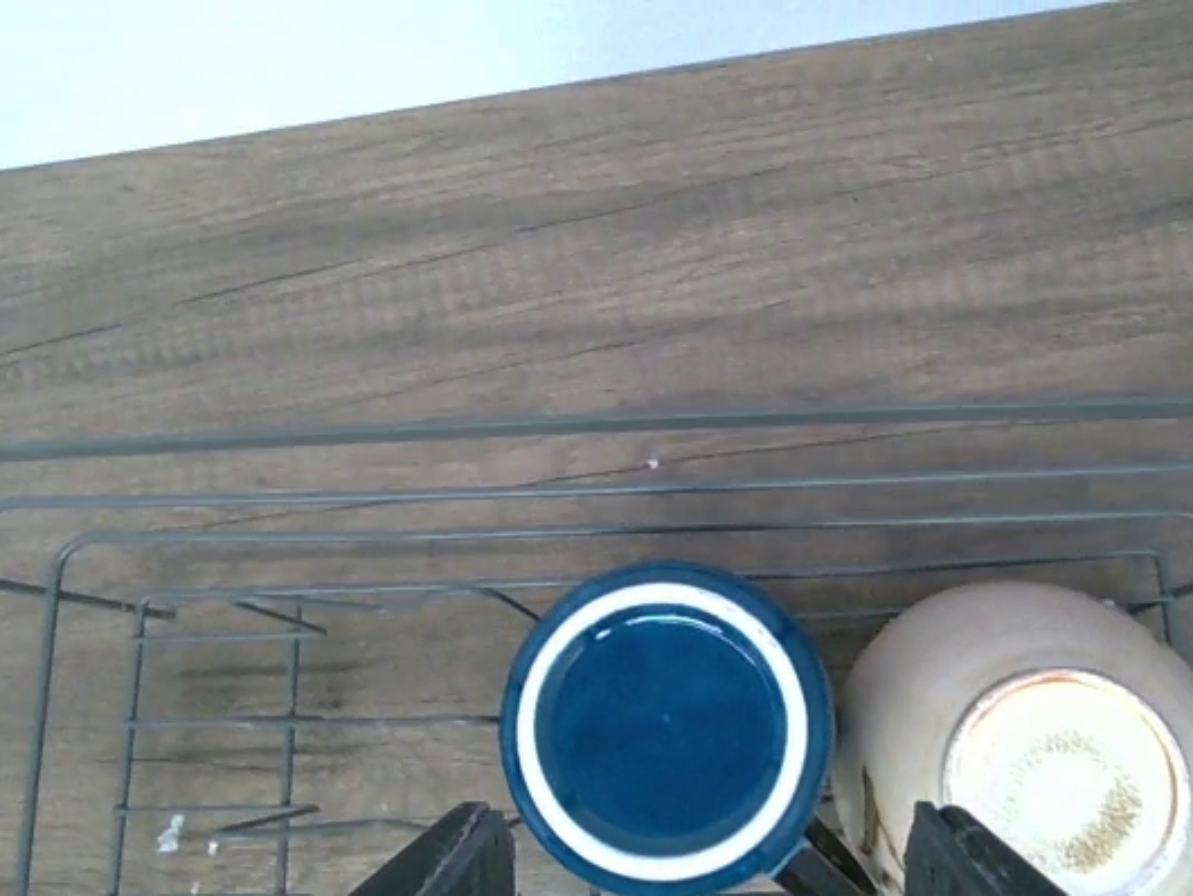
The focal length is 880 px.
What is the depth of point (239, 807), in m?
0.30
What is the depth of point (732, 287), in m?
0.34
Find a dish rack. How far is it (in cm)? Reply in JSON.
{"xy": [266, 653], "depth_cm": 33.3}
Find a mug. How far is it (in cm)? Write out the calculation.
Position in the image: (667, 714)
Edge pixels: (630, 568), (704, 895)
Size in the image = sqrt((704 - 630)**2 + (895 - 568)**2) = 335 px
Real size ~ 7.9 cm
Distance = focal length * real size / size in the image = 880 * 7.9 / 335 = 20.8 cm
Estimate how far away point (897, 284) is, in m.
0.34
